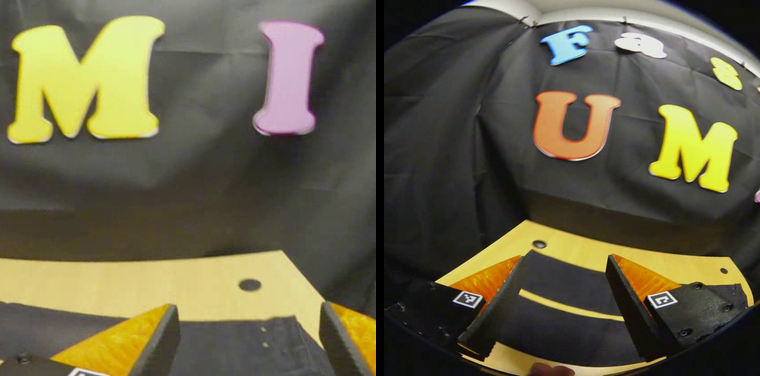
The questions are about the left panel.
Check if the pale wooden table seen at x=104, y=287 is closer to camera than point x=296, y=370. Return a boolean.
False
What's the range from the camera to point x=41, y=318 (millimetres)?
489 millimetres.
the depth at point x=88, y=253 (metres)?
0.691 metres.
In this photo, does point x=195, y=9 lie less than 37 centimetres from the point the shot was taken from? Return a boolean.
False
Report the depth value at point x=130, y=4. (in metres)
0.517 metres.
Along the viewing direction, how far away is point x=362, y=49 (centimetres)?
57.3 centimetres.
